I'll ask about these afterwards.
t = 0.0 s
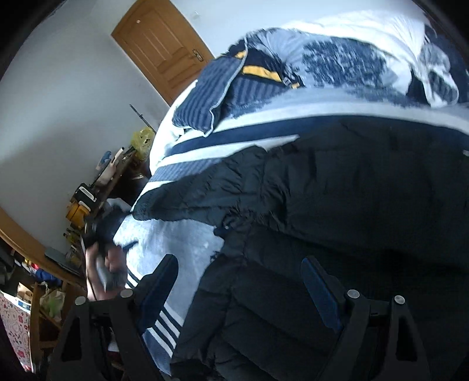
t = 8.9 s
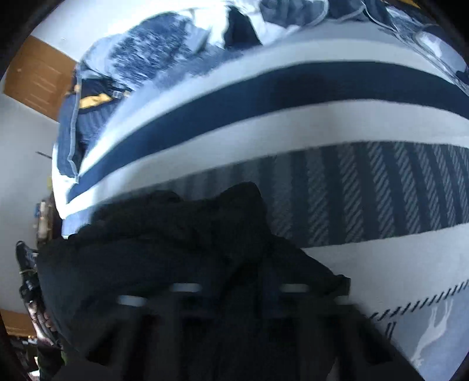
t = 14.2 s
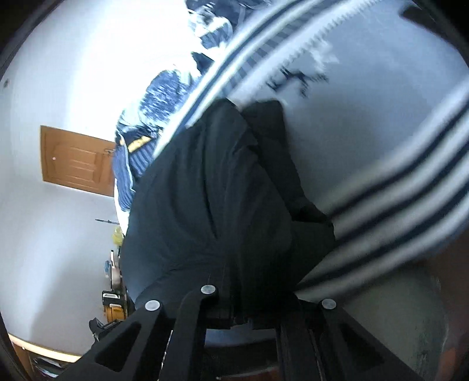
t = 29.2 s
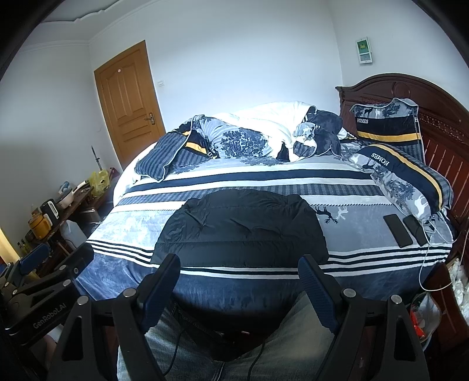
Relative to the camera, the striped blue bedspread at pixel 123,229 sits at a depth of 760 mm.
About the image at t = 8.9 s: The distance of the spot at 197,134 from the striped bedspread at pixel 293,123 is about 133 mm.
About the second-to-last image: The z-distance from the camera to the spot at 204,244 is 155 mm.
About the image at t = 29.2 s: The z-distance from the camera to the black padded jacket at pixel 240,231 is 498 mm.
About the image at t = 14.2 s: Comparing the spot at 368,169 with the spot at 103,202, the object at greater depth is the spot at 103,202.
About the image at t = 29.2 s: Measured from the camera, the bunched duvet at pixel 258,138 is 1115 mm away.
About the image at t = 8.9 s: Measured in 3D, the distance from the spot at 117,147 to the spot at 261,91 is 378 mm.
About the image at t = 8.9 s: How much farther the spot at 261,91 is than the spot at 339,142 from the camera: 59 mm.
